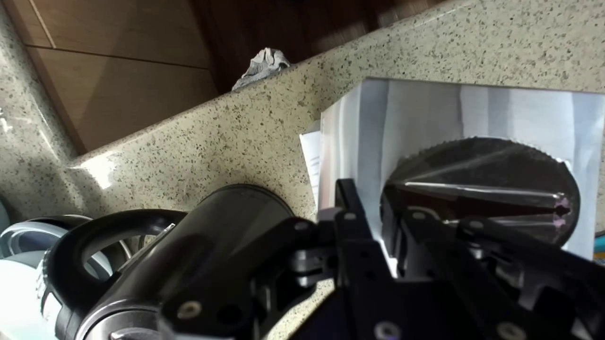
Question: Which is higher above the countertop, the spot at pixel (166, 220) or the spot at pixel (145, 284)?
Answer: spot at pixel (145, 284)

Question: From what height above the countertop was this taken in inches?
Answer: 16.9

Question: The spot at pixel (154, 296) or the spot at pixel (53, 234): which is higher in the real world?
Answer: spot at pixel (154, 296)

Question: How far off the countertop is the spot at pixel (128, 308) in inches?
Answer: 9.3

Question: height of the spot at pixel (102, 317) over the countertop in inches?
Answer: 9.4

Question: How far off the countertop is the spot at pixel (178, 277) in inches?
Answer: 8.0

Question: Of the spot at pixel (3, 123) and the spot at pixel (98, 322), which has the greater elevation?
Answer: spot at pixel (98, 322)

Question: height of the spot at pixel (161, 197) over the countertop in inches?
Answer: 0.0

